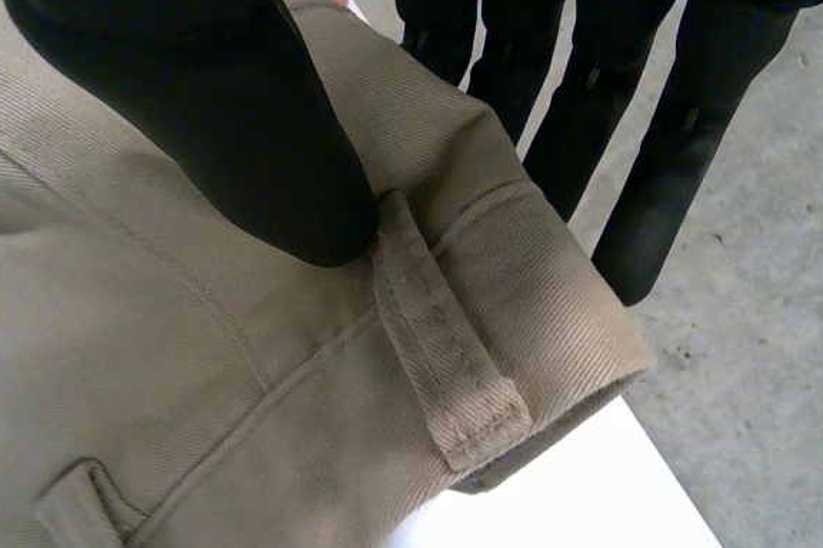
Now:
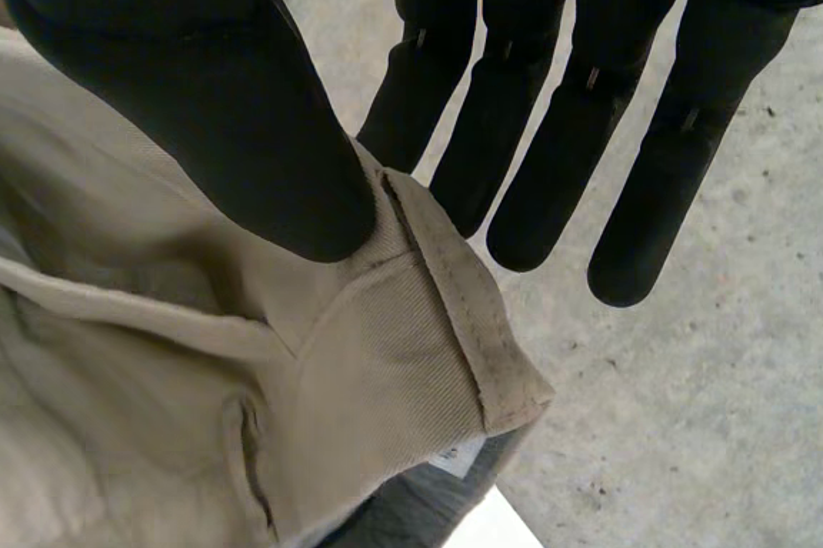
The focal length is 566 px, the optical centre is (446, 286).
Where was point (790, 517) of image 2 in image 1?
out of view
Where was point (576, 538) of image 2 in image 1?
[655, 393]
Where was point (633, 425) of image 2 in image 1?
[729, 298]
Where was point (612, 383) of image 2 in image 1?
[715, 256]
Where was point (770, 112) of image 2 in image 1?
out of view
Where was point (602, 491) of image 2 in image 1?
[687, 355]
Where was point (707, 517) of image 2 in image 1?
[788, 387]
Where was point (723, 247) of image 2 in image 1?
out of view
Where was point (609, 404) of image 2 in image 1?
[708, 276]
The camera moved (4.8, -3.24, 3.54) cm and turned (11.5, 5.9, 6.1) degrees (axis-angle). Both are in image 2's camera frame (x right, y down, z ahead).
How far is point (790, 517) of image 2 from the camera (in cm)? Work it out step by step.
Same point in image 1: out of view, so can't triangulate
Estimated depth ≈ 44.1 cm
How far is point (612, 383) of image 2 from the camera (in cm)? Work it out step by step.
Same point in image 1: (715, 256)
Lens distortion: small
Corrected for the turn = (715, 256) rotated by (-11.5, -5.9, -6.1) degrees = (649, 344)
Shift in y = 344 - 383 = -39 px
Pixels from centre = 344 - 286 = 58 px
Depth = (focal length * move down - pixels from centre * move ahead) / shift = (566 * (-3.24) - 58 * 3.54) / (-39) = (-1833.84 - 205.32) / (-39) = -2039.16 / (-39) = 52.3 cm
